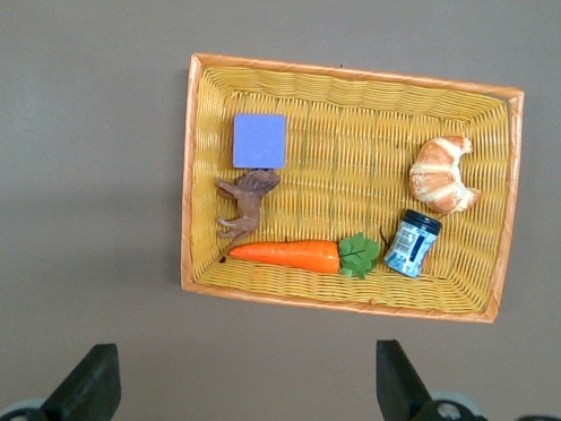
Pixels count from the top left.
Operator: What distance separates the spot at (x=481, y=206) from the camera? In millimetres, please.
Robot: ~556 millimetres
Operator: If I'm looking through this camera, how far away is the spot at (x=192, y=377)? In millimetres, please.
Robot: ~614 millimetres
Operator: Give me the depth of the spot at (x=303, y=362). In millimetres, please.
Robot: ~611 millimetres
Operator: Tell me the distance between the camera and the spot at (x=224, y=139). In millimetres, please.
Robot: ~564 millimetres
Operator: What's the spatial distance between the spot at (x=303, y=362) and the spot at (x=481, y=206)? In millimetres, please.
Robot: ~314 millimetres
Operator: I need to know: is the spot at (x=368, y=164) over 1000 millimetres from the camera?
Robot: Nope
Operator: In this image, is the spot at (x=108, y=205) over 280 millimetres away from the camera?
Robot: Yep
